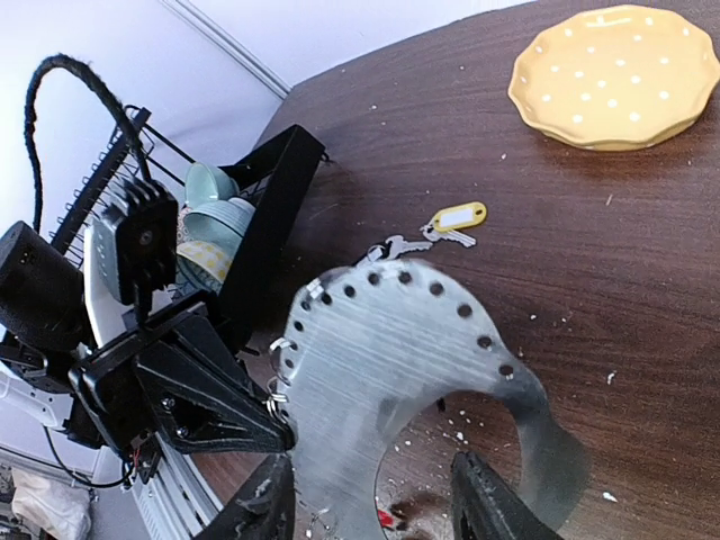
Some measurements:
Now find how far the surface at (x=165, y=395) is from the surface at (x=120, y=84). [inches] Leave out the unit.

28.7

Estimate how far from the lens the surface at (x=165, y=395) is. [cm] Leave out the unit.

15.7

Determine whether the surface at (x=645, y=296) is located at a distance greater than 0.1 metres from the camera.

yes

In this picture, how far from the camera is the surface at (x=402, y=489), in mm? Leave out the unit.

232

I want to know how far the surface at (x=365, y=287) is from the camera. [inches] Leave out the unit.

4.2

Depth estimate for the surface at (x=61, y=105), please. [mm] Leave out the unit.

522

